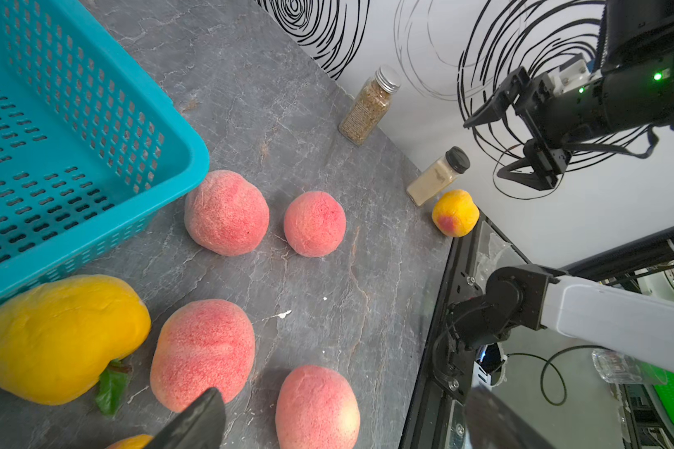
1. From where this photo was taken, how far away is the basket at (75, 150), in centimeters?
~26.1cm
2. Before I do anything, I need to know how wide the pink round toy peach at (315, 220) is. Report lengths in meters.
~0.070m
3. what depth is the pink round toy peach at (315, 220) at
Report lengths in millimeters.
~298mm
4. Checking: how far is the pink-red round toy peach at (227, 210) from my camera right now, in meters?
~0.249m
